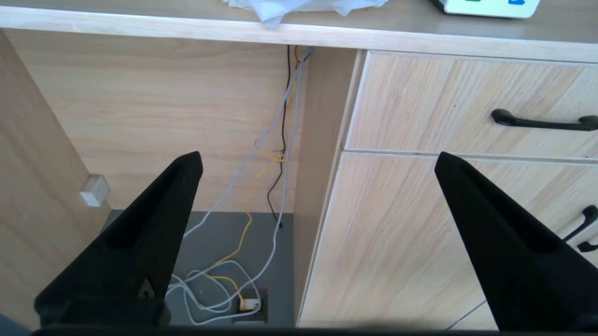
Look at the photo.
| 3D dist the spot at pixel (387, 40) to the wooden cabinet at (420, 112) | 8.4 cm |
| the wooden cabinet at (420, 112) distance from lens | 30.2 cm |
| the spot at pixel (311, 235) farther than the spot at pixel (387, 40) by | 28.0 cm |
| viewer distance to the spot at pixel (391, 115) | 30.5 cm |
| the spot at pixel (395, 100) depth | 29.2 cm |
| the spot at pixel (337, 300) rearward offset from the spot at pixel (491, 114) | 36.2 cm |
